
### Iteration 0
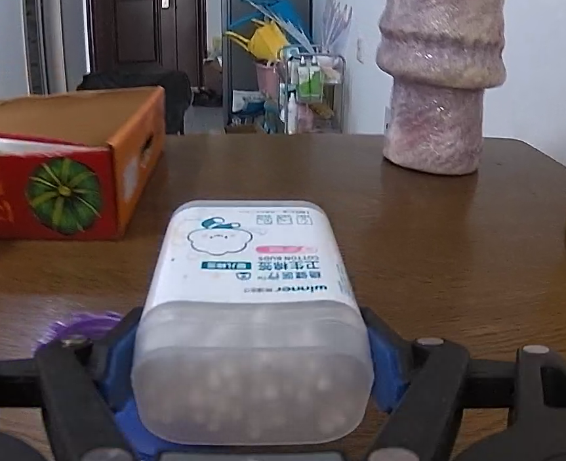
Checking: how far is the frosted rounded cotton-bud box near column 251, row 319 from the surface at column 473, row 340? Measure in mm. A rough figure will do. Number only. 182
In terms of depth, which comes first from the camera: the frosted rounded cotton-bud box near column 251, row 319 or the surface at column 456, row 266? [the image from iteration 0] frosted rounded cotton-bud box near column 251, row 319

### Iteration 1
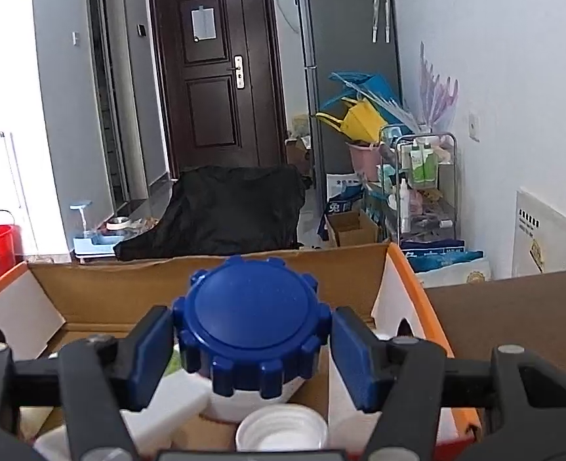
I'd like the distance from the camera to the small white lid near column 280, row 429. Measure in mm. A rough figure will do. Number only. 208
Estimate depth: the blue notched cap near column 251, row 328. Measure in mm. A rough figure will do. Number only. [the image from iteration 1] 138
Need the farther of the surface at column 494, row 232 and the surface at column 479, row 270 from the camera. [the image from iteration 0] surface at column 494, row 232
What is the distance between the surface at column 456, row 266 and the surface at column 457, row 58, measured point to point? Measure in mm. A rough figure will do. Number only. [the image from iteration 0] 208
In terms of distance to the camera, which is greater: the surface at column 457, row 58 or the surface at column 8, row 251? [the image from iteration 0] surface at column 457, row 58
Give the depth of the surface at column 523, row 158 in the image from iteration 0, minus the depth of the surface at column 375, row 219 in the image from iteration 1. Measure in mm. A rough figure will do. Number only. -1740
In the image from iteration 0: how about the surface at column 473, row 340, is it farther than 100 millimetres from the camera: yes
